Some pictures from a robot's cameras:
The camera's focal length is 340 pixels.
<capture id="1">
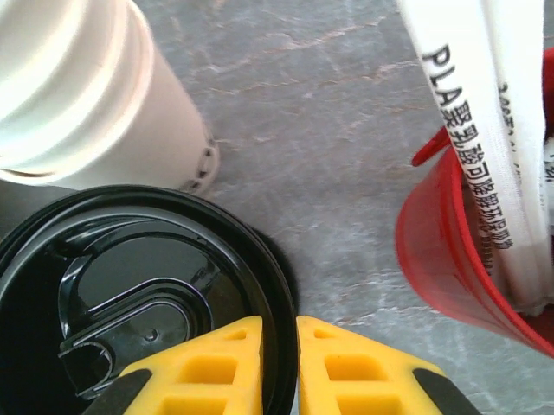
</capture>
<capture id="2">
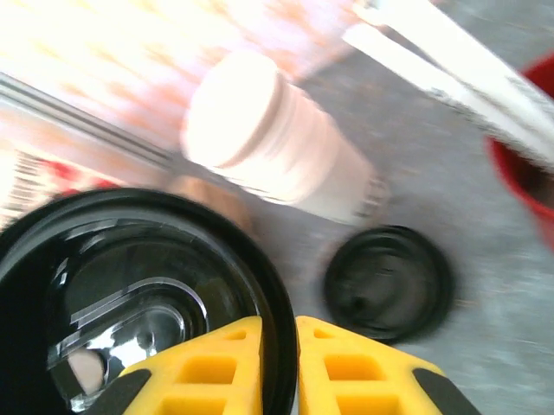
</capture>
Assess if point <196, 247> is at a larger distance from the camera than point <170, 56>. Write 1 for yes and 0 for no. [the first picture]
0
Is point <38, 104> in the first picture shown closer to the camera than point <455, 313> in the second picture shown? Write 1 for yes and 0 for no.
1
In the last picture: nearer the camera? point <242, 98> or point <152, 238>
point <152, 238>
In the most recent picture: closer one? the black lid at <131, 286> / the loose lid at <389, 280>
black lid
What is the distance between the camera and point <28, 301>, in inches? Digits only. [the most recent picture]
3.7
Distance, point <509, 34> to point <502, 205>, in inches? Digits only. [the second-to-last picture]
2.2
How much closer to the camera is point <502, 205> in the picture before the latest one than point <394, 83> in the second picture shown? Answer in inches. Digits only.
10.9
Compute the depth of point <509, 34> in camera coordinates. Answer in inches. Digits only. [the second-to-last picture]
2.5
